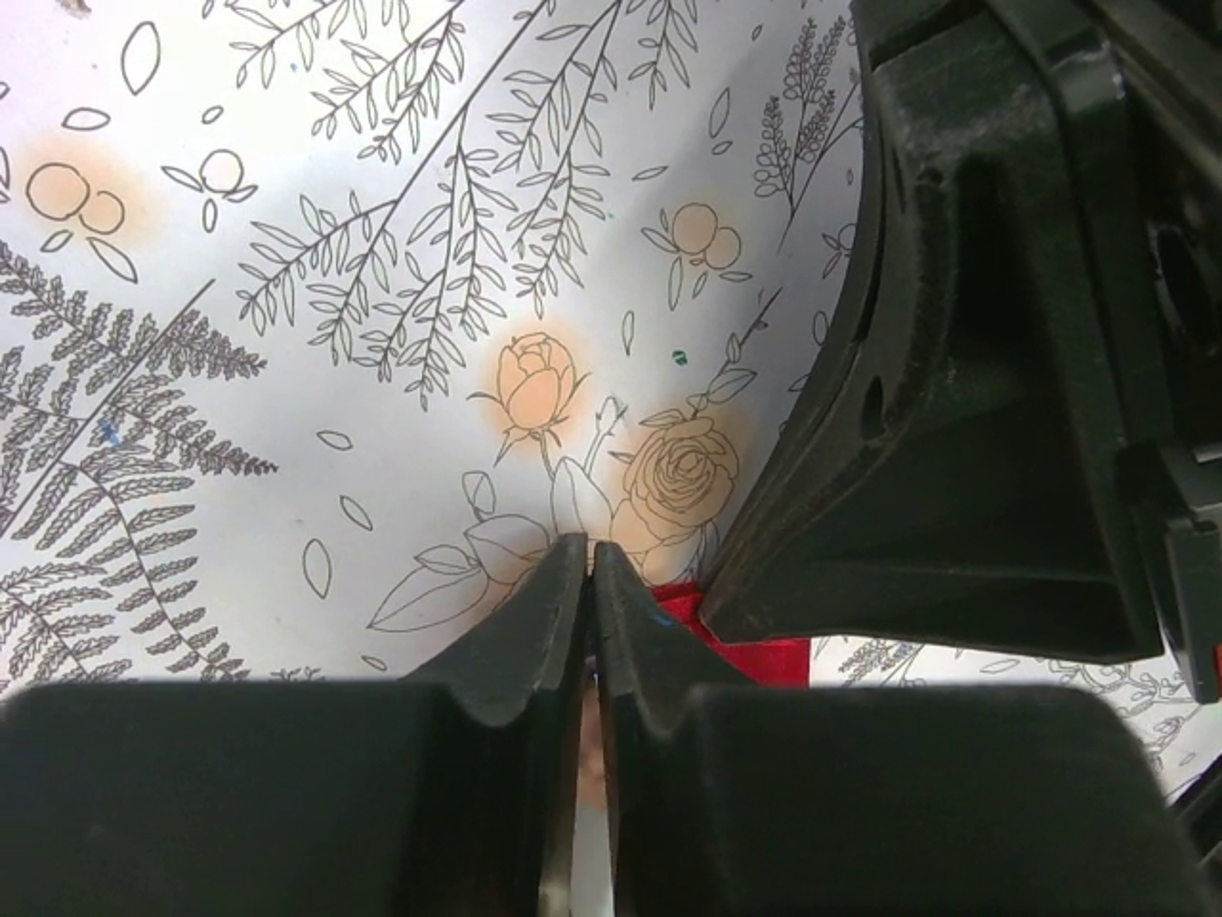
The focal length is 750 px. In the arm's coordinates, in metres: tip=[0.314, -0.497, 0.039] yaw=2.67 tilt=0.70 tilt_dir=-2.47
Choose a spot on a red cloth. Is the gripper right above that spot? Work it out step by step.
Red cloth: at (778, 660)
Going straight down, the gripper lands at: (570, 535)
Offset right in the image: about 0.046 m
Offset up in the image: about -0.031 m
Image right, in the arm's axes = (cos(yaw), sin(yaw)) = (cos(2.67), sin(2.67)) = (-0.891, 0.454)
Image up, in the arm's axes = (-sin(yaw), cos(yaw)) = (-0.454, -0.891)
Move = offset right * image right + offset up * image up = 0.046 * (-0.891, 0.454) + (-0.031) * (-0.454, -0.891) = (-0.027, 0.049) m
Goal = tip + move = (0.314, -0.497) + (-0.027, 0.049) = (0.287, -0.448) m
Distance to move = sqrt((-0.027)^2 + 0.049^2) = 0.056 m
Lined up (within 0.02 m)? 0.056 >= 0.02, so no
